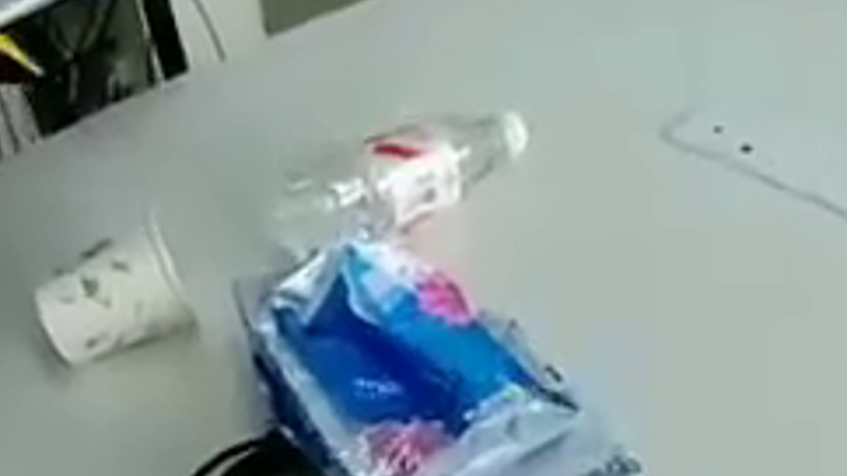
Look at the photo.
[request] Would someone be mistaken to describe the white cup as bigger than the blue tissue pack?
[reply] yes
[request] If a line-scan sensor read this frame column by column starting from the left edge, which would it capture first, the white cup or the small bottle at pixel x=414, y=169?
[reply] the white cup
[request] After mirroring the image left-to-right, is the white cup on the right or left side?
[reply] right
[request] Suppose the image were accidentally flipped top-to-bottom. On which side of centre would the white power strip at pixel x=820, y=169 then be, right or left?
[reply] right
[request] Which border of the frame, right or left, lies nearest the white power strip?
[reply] right
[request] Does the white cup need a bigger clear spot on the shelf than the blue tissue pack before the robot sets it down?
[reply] no
